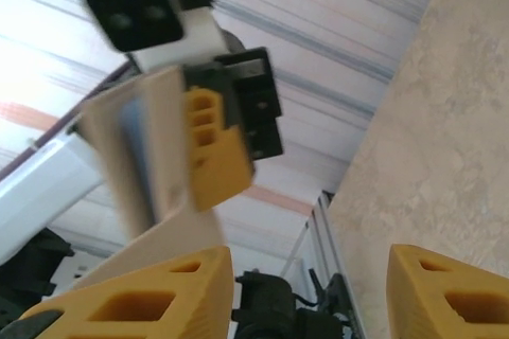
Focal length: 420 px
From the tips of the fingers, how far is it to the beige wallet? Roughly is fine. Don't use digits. seven centimetres
